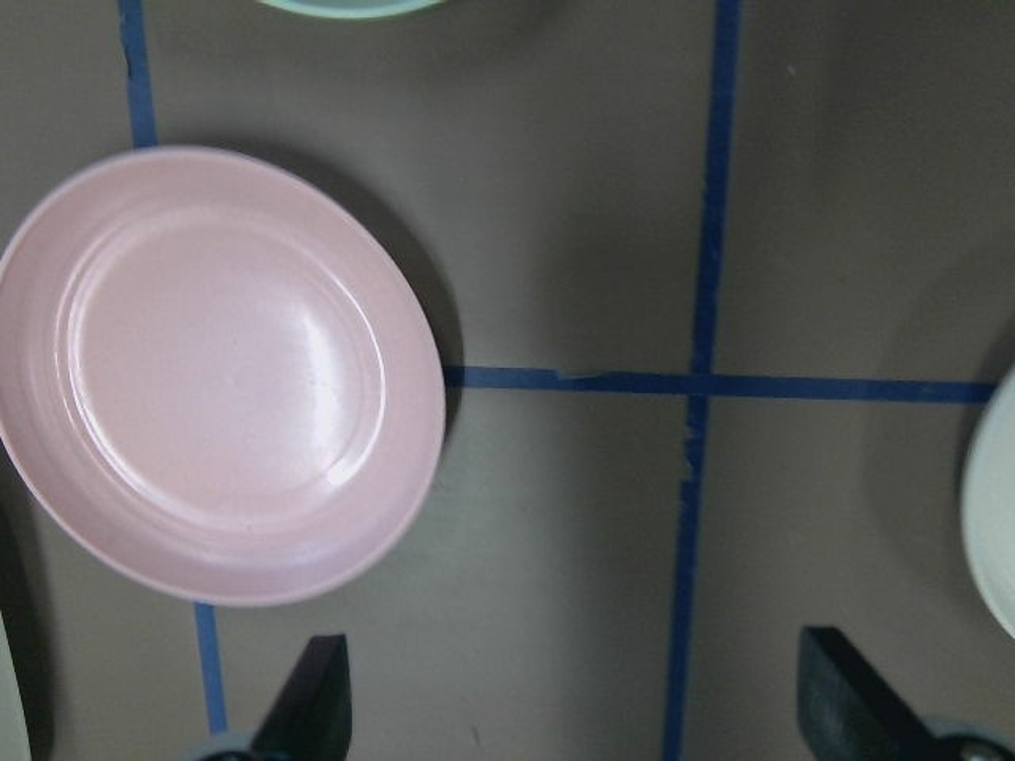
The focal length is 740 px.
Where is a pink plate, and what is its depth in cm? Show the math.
Pixel: (224, 389)
Edges: (222, 151), (222, 603)
Apparent size = 603 - 151 = 452 px
True size ~ 22.3 cm
Distance = focal length * true size / apparent size = 740 * 22.3 / 452 = 36.5 cm
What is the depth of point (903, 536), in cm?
38.5
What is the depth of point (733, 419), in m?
0.37
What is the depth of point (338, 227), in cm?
33.8
